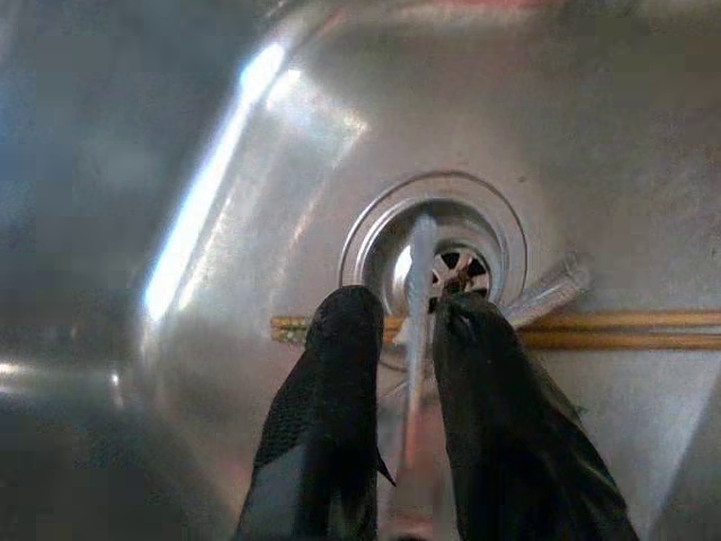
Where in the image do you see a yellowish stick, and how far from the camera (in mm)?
(631, 329), 186 mm

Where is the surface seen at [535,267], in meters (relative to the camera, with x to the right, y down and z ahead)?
(0.081, -0.002, 0.214)

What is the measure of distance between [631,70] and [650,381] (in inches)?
5.49

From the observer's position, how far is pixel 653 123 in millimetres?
198

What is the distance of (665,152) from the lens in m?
0.194

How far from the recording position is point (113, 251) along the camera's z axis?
295 mm

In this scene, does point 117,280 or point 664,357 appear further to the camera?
point 117,280

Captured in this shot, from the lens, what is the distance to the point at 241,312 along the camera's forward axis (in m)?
0.291

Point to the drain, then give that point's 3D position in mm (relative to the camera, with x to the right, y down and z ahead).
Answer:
(496, 225), at (67, -23, 230)

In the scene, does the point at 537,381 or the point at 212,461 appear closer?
the point at 537,381

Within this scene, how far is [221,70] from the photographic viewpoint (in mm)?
307

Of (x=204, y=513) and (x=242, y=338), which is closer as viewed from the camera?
(x=204, y=513)

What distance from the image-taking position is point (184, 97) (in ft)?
0.974

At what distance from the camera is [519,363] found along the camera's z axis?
6.9 centimetres

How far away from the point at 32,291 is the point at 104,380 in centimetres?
6.6

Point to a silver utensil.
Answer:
[419, 259]

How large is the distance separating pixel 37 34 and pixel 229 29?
0.354ft

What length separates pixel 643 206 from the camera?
194 millimetres

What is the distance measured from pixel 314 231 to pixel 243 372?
0.096m

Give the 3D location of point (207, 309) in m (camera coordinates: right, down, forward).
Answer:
(-0.105, 0.026, 0.304)
